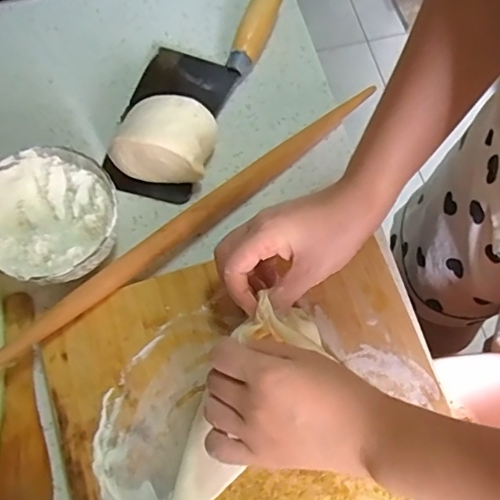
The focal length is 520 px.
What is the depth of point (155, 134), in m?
0.442
